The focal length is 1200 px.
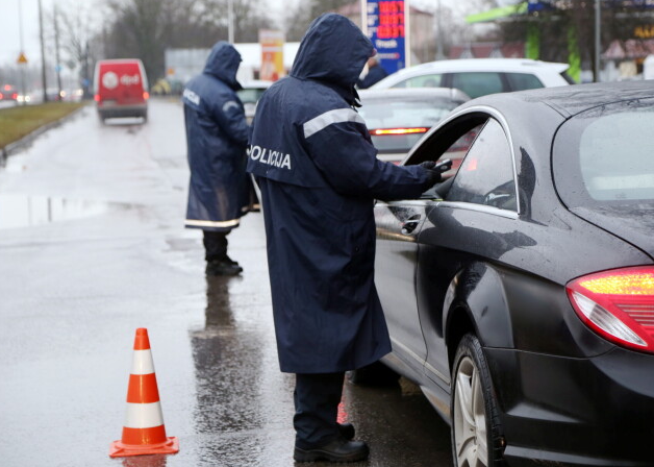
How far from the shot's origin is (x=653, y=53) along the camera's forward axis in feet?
152

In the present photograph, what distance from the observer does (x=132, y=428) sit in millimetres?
5279

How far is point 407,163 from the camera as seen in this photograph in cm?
568

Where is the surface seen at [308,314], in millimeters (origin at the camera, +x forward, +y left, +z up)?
(4798, 73, -322)

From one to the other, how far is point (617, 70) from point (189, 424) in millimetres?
48525

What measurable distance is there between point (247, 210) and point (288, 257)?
5809 millimetres

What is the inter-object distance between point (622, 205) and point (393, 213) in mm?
1919

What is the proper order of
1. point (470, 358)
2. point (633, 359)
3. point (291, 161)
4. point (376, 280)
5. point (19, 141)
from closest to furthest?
point (633, 359) → point (470, 358) → point (291, 161) → point (376, 280) → point (19, 141)

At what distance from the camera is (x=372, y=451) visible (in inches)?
204

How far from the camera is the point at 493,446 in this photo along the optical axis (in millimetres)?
3763

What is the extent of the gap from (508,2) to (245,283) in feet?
127

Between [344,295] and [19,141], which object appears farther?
[19,141]

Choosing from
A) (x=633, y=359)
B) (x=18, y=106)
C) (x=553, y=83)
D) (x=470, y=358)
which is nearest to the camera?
(x=633, y=359)

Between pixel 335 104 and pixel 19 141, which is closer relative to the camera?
pixel 335 104

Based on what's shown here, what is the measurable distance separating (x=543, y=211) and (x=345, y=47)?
1.43m

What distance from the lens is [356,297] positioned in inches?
190

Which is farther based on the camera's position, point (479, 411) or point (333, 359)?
point (333, 359)

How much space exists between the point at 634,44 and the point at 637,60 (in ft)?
18.7

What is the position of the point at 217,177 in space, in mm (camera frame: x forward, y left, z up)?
(10316, 942, 478)

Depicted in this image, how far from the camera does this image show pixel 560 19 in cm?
4470

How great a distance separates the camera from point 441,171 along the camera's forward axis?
492cm

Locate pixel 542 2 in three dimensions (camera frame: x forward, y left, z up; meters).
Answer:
(43.29, -7.75, 8.31)

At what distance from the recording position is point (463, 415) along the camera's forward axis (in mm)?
4230
